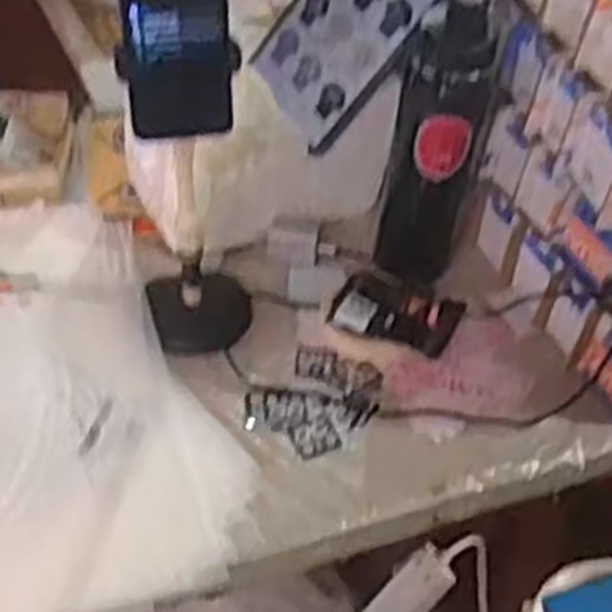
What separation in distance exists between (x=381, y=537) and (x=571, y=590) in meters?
0.369

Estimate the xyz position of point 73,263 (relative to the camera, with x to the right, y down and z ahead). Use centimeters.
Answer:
(-23.7, -4.1, 107.3)

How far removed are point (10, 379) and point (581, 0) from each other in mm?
580

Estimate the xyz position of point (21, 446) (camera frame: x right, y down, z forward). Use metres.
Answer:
(-0.239, 0.118, 0.863)

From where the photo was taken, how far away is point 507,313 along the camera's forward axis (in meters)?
1.037

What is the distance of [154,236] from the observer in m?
1.095

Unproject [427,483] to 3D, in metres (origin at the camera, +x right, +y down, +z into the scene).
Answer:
(0.104, 0.153, 0.884)

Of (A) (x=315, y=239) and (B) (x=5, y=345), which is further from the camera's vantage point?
(A) (x=315, y=239)

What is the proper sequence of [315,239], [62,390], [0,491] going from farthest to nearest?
1. [315,239]
2. [62,390]
3. [0,491]

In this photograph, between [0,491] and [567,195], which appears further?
[567,195]

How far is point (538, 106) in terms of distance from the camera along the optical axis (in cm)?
95.8

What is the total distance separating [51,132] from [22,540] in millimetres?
496

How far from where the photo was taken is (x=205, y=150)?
100.4 centimetres

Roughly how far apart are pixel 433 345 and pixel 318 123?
0.806 ft

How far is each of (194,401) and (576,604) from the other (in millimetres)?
484

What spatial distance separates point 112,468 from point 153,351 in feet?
0.469

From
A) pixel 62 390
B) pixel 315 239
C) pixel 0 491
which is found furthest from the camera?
pixel 315 239

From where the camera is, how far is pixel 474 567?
98.7 centimetres

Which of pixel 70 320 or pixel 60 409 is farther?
pixel 70 320

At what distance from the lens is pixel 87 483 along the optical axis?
0.843 metres

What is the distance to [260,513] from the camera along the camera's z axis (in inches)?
33.23

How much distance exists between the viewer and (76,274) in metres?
1.061

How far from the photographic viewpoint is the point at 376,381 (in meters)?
0.971
